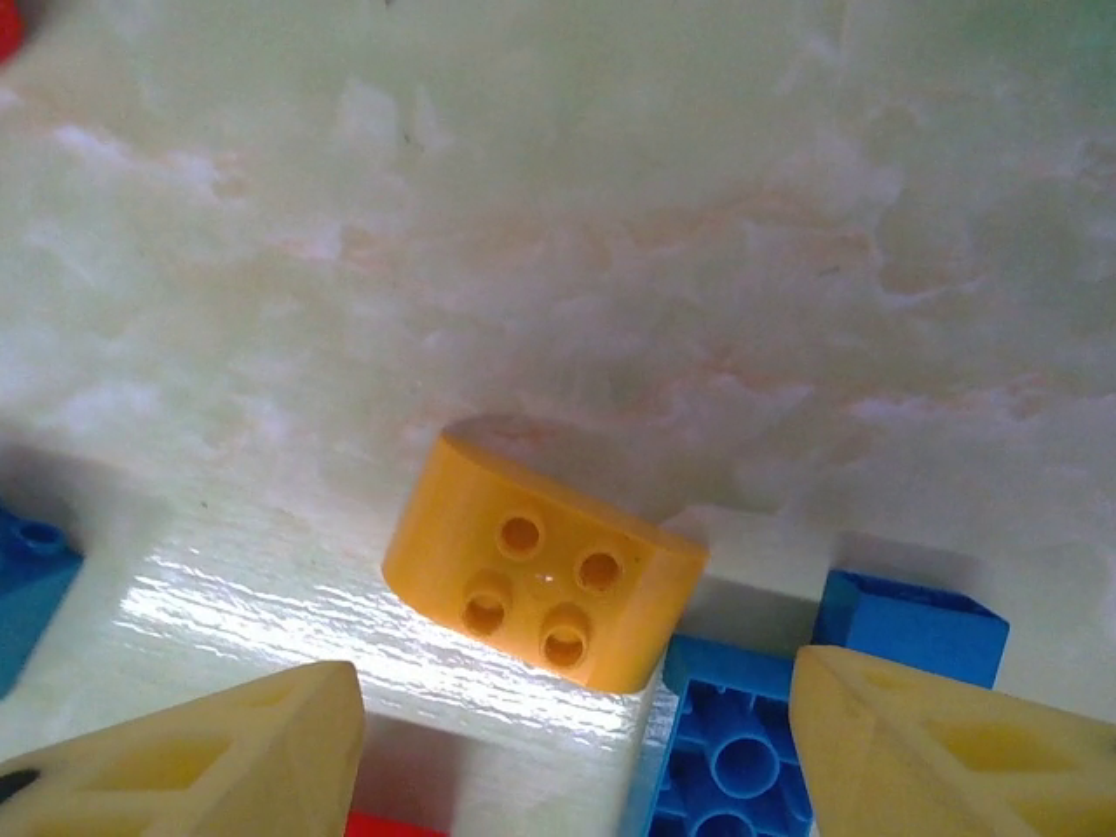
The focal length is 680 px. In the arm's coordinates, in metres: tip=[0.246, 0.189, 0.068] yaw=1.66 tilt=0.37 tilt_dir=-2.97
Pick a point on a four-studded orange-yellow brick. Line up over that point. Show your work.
Four-studded orange-yellow brick: pixel (543, 581)
Going straight down, the gripper lands at: (580, 599)
Gap right in the image ≈ -0.007 m
Gap up in the image ≈ 0.004 m
Image right, in the arm's axes = (cos(yaw), sin(yaw)) = (cos(1.66), sin(1.66)) = (-0.089, 0.996)
Image up, in the arm's axes = (-sin(yaw), cos(yaw)) = (-0.996, -0.089)
Move = gap right × image right + gap up × image up = -0.007 × (-0.089, 0.996) + 0.004 × (-0.996, -0.089) = (-0.003, -0.007) m
Goal = tip + move = (0.246, 0.189) + (-0.003, -0.007) = (0.243, 0.182) m
Distance to move = √((-0.003)² + (-0.007)²) = 0.008 m
Lined up already (within 0.02 m)? 0.008 < 0.02, so yes
